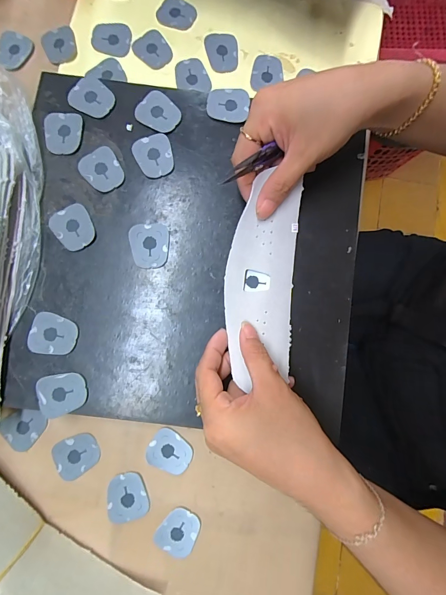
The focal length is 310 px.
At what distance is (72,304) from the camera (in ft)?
0.858

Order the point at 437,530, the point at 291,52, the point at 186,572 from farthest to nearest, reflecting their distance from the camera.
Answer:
1. the point at 291,52
2. the point at 186,572
3. the point at 437,530

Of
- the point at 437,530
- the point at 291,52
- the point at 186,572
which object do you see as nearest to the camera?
the point at 437,530

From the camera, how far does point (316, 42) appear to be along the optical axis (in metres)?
0.317

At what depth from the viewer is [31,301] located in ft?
0.851

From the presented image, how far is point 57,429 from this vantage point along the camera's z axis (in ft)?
0.889

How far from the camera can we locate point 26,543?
23.9 centimetres

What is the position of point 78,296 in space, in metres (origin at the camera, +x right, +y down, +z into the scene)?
(-0.124, -0.001, 0.263)

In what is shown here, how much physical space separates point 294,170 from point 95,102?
0.194 metres

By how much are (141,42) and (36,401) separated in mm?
355

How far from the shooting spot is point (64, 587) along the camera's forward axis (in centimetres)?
23.0

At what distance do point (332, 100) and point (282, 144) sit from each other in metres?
0.041

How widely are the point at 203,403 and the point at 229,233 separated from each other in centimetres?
14.6

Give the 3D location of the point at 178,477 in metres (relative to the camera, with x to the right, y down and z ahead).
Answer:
(-0.039, 0.158, 0.269)

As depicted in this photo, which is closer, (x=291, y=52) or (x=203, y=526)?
(x=203, y=526)

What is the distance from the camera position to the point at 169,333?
26.2cm

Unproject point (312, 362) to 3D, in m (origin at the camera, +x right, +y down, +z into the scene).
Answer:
(0.076, 0.055, 0.260)

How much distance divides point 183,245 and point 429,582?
28.9cm

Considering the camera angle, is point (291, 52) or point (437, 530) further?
point (291, 52)

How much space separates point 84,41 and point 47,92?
0.259ft

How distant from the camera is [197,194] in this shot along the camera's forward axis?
0.274 meters

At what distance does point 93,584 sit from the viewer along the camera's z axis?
239 mm

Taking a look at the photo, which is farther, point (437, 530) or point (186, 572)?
point (186, 572)
